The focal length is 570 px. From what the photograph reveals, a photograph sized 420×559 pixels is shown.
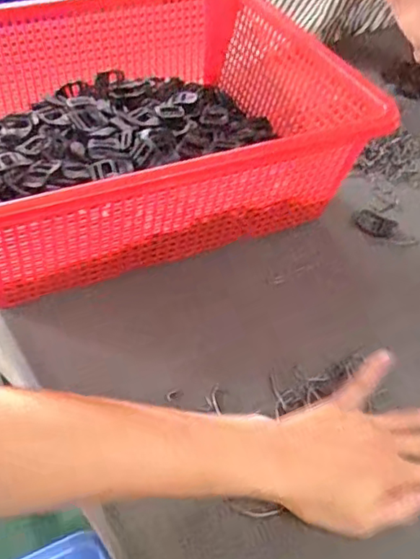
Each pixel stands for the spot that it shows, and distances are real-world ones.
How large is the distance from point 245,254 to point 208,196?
0.074 metres

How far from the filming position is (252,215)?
0.515 m

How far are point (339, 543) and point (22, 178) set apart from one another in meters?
0.395

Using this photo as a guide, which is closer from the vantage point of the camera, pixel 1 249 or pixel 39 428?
pixel 39 428

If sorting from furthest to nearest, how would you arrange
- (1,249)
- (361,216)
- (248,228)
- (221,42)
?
1. (221,42)
2. (361,216)
3. (248,228)
4. (1,249)

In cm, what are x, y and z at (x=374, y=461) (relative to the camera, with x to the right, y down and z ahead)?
(10.6, 11.8, 37.2)

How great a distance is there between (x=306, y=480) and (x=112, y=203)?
22.6 cm

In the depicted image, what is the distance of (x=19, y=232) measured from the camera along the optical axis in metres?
0.383

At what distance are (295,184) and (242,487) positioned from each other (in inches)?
10.52

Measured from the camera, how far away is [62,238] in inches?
16.31

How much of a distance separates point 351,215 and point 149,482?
365mm

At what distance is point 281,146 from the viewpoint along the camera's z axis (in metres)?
0.439

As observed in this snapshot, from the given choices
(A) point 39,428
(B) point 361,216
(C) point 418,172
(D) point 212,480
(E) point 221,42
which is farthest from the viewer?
(E) point 221,42

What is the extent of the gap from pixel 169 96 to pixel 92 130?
0.117m

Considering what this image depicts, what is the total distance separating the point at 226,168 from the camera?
432 mm

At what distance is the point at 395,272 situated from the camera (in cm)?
55.0

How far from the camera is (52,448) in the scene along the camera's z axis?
0.974 feet

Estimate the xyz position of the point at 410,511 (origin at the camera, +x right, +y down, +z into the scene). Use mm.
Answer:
(129, 149, 372)

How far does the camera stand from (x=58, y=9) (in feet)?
1.955

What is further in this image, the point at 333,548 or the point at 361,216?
the point at 361,216

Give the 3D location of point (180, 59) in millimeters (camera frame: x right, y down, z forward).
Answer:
(-39, -277, 726)

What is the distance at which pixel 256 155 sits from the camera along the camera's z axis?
435mm

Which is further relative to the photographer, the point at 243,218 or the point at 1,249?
the point at 243,218
